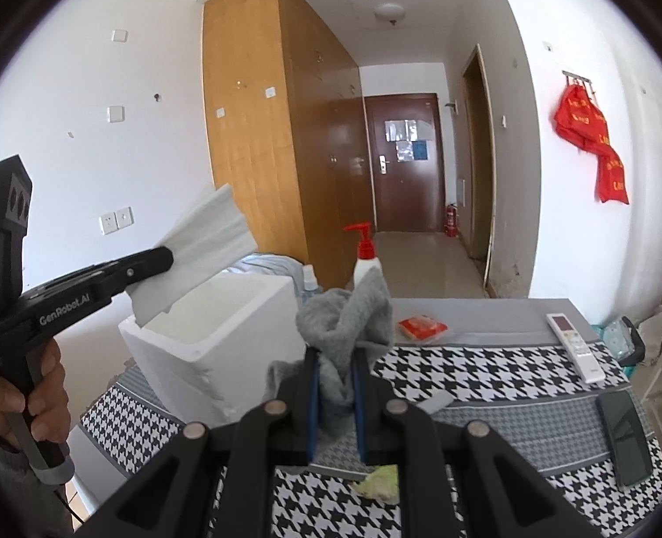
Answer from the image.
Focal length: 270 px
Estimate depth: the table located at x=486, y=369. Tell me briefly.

Roughly 332 millimetres from the viewpoint.

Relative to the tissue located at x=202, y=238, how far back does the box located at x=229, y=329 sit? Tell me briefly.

About 41 millimetres.

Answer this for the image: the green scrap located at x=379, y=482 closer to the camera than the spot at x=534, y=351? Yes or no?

yes

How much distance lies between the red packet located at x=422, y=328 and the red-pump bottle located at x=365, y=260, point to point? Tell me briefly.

Estimated: 150 millimetres.

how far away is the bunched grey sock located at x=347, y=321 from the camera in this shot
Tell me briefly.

About 112 millimetres from the camera.

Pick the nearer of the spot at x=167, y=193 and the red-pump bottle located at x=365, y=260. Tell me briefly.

The nearer one is the red-pump bottle located at x=365, y=260.

